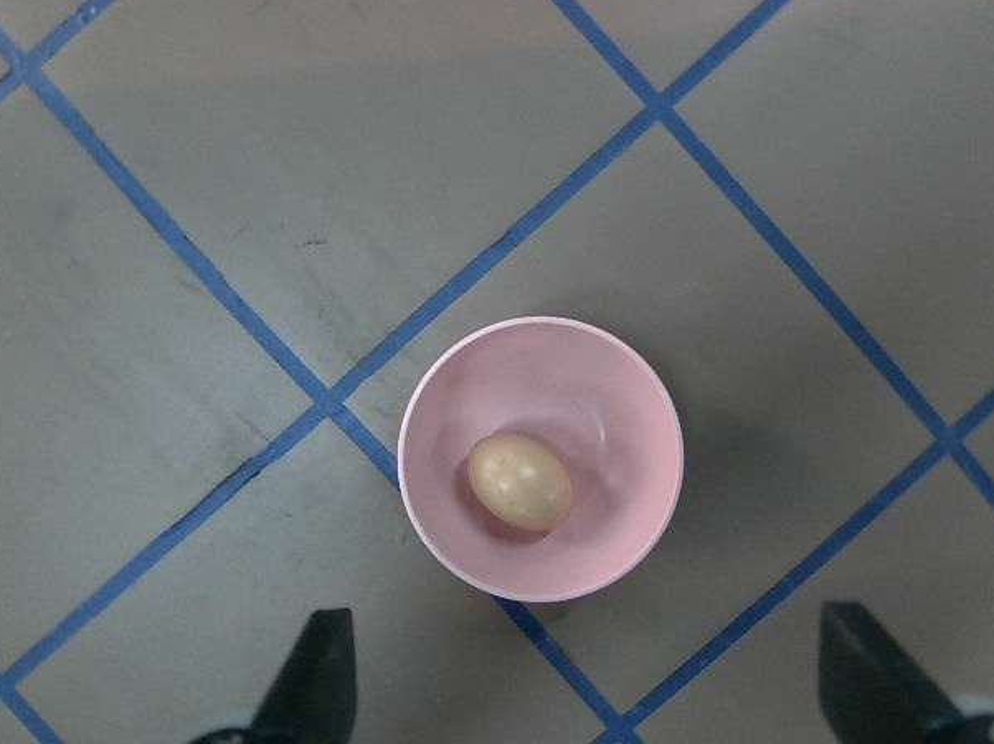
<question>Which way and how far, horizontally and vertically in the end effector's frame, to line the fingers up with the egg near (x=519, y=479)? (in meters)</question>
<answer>The alignment correction needed for the egg near (x=519, y=479) in the tool frame is 0.014 m to the left and 0.025 m down.</answer>
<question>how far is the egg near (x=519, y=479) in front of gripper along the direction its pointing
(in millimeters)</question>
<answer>Ignoring sideways offset, the egg near (x=519, y=479) is ahead of the fingertips along the approach axis by 201 mm.</answer>
